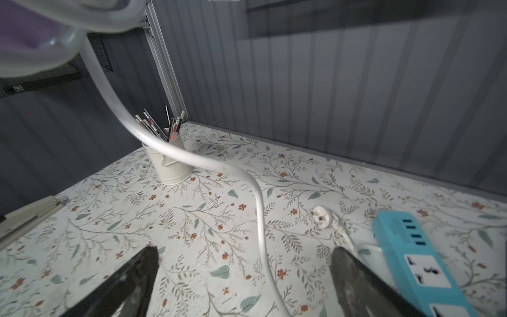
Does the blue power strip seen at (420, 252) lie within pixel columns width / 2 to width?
Yes
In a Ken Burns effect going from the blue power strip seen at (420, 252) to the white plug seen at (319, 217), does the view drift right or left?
Left
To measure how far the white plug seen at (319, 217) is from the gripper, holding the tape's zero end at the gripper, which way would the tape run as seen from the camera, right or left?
Right
